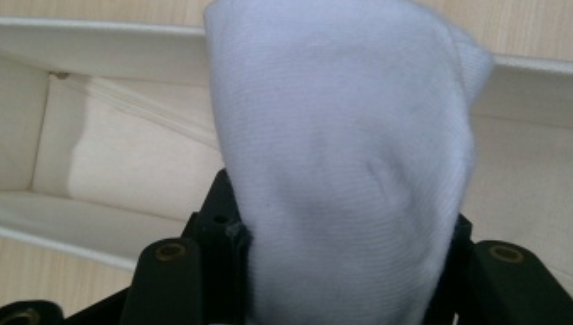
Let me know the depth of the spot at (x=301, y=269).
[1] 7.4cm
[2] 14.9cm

[1] 7.4cm

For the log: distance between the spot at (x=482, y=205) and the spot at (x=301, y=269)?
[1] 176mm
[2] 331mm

[1] 176mm

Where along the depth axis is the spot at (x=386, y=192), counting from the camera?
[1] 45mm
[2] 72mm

[2] 72mm

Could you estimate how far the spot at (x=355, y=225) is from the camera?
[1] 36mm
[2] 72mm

[2] 72mm

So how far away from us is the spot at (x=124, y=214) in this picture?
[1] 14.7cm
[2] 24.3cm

[2] 24.3cm

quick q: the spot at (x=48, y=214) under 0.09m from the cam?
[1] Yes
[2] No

[2] No

